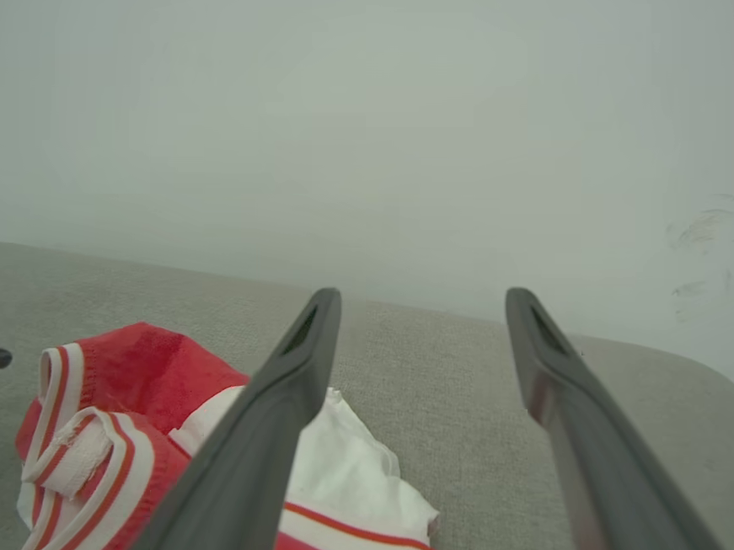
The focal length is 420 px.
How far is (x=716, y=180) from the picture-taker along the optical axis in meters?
0.50

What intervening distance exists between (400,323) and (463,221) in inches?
9.21

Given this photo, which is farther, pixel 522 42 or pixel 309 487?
pixel 522 42

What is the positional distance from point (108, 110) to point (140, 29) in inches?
5.17

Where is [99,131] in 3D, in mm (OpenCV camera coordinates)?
(-409, -221, 672)

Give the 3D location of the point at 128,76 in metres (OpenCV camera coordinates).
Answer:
(-0.345, -0.289, 0.629)

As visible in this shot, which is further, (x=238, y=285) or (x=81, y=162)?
(x=81, y=162)

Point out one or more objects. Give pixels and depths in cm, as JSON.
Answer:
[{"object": "garment", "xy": [125, 383], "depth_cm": 24.7}]

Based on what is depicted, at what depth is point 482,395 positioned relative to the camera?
12.89 inches

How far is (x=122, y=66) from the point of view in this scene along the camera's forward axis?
626mm

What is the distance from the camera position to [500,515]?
0.762 ft

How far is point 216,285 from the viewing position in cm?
48.4

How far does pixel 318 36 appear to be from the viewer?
55.2 centimetres

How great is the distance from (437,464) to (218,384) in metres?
0.15

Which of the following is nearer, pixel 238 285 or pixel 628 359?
pixel 628 359

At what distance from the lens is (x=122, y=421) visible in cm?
20.6

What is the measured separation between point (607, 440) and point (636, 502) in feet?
0.03

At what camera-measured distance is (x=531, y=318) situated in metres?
0.09
